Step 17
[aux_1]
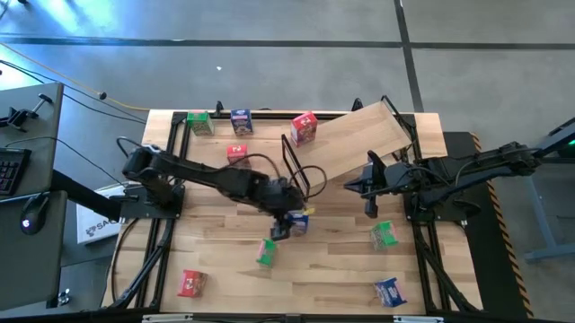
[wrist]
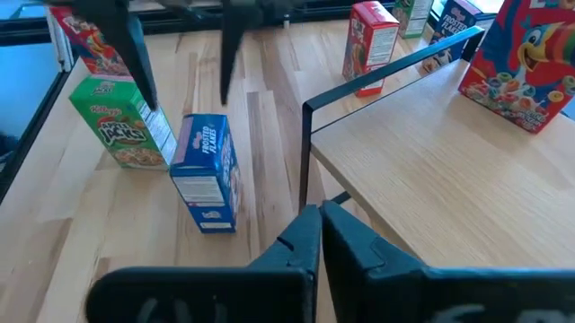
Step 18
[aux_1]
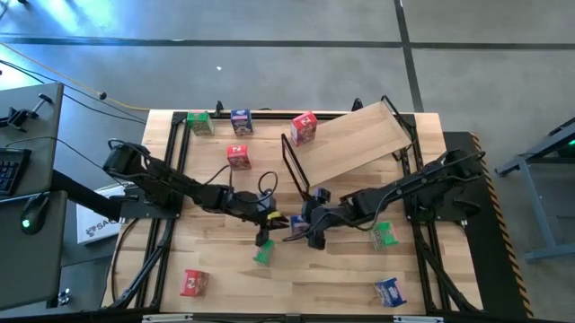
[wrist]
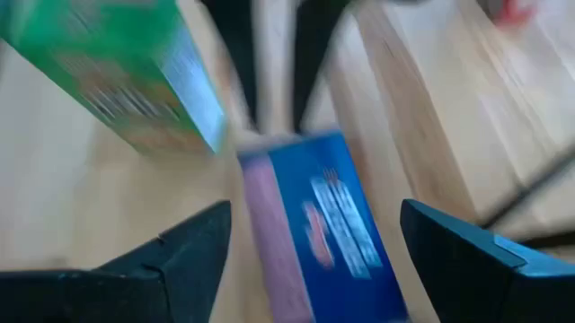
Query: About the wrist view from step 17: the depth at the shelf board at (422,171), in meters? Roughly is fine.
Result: Approximately 0.21m.
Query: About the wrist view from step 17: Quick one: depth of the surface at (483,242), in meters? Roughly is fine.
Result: Approximately 0.18m.
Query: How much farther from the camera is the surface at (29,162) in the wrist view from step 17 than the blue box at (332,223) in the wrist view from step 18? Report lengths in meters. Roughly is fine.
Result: 0.30m.
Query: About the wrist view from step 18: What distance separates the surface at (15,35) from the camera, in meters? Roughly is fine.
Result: Approximately 0.13m.
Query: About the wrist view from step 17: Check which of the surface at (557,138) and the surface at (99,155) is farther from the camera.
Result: The surface at (99,155).
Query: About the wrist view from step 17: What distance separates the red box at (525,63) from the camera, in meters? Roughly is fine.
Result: Approximately 0.21m.
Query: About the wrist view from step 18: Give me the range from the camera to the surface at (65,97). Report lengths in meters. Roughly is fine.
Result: Approximately 0.26m.
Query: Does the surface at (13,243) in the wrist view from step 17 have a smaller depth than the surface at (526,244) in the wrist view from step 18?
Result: Nope.
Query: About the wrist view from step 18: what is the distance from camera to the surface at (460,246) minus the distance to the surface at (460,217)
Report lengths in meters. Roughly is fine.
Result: Approximately -0.14m.
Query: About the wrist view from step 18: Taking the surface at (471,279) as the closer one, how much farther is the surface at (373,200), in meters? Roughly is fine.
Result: Approximately 0.15m.
